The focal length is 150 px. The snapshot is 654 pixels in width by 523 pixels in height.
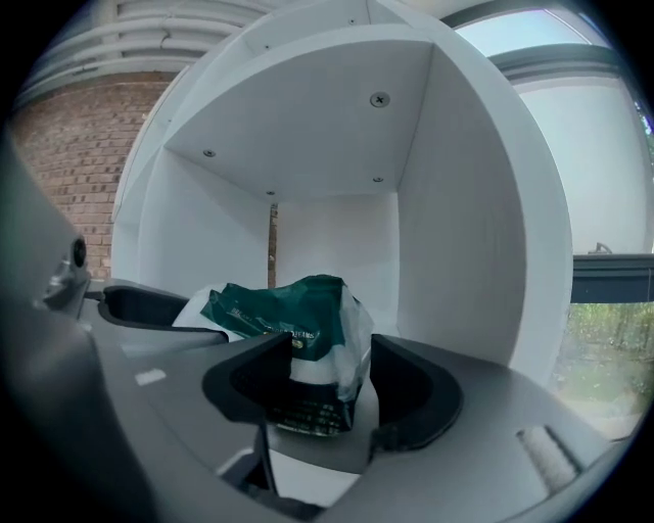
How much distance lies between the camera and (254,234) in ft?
0.87

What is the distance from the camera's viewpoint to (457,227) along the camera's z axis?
6.7cm

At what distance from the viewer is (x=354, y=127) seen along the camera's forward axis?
11.3 centimetres

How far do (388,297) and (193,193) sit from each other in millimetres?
320

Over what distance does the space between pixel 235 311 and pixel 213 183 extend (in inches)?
6.87

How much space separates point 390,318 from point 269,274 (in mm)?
248

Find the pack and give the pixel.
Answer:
(290, 307)

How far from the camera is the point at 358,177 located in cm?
20.4

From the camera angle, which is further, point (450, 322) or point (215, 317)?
point (215, 317)

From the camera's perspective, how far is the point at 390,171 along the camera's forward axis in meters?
0.18

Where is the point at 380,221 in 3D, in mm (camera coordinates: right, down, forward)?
(89, -63, 251)

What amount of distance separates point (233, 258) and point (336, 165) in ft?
0.66

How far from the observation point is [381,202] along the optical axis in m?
0.25

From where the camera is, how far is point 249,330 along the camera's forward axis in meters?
0.12

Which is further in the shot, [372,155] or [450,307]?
[372,155]

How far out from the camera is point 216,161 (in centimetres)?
14.8

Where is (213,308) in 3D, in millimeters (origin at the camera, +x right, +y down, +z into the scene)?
(-109, 48, 122)
